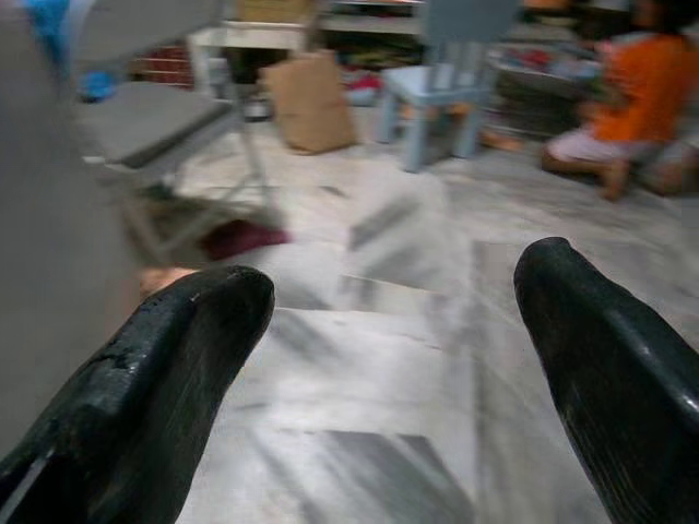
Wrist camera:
pixel (x=348, y=366) range from camera: 38.2 inches.
pixel (x=153, y=146) depth (from camera): 36.3 inches.
d(pixel (x=520, y=469), pixel (x=581, y=424)): 34.6 inches.
greater camera distance (pixel (x=417, y=473), pixel (x=581, y=424)): Pixel (x=417, y=473).
line length pixel (x=187, y=337) to pixel (x=153, y=146): 38.0 inches.
pixel (x=470, y=489) depth beyond pixel (x=187, y=337): 28.8 inches.
viewer distance to pixel (x=520, y=469): 32.4 inches.
